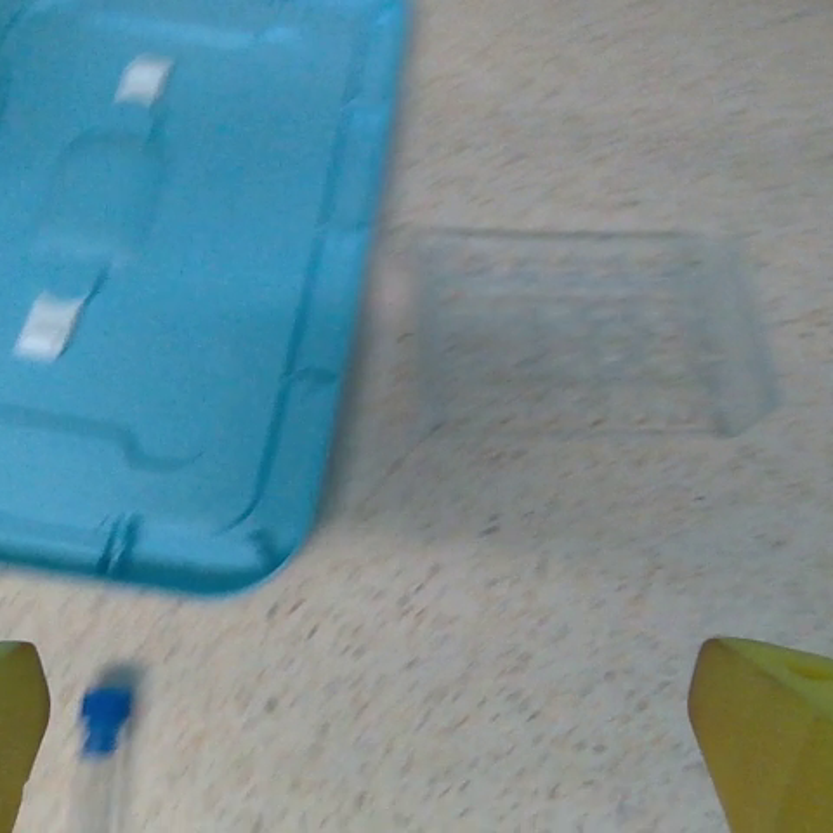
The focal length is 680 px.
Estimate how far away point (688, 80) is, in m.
0.350
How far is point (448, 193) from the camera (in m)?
0.317
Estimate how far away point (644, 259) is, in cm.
30.7
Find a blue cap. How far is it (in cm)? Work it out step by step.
Position in the image: (104, 710)
Edges: (107, 688), (107, 754)
Span in pixels = 754 - 688 = 66 px
True span ≈ 2.1 cm
Distance from the camera = focal length × true span / span in pixels = 680 × 2.1 / 66 = 21.6 cm
